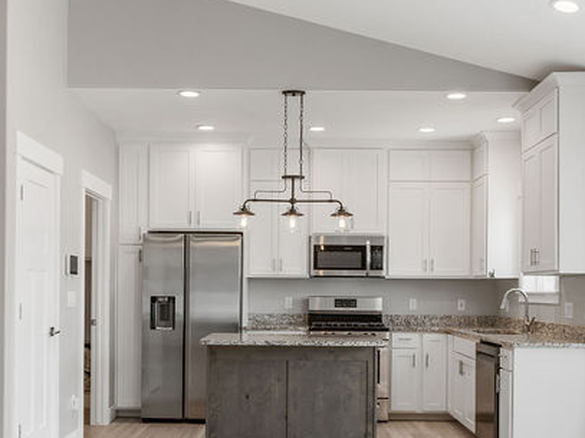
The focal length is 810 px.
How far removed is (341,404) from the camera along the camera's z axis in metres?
5.45

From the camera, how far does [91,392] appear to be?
22.6 ft

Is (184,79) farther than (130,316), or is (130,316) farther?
(130,316)

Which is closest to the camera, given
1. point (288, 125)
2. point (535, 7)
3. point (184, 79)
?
point (535, 7)

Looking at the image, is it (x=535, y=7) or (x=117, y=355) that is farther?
(x=117, y=355)

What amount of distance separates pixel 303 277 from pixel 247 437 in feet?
8.05

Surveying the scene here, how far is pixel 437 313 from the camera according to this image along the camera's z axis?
788cm

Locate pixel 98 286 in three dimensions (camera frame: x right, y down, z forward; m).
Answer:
(-1.70, 0.60, 7.01)

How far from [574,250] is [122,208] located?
3.93 m

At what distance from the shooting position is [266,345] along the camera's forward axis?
17.8 ft

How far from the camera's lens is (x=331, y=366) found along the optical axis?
546cm

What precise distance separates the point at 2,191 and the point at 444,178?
440cm

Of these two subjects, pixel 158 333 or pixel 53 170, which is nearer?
pixel 53 170

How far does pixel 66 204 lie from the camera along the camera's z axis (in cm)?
578

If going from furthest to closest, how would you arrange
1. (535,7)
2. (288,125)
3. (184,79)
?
(288,125) > (184,79) > (535,7)

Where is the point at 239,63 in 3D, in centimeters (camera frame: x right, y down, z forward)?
(-38, -108, 578)

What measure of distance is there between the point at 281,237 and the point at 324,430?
2.52 m

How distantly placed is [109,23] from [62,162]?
3.40ft

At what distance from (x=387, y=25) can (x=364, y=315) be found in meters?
3.08

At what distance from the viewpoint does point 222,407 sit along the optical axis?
17.9 ft

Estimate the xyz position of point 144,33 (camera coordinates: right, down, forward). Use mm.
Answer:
(-1039, -1284, 5762)

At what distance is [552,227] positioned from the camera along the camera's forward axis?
5.47m

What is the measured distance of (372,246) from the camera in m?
7.54
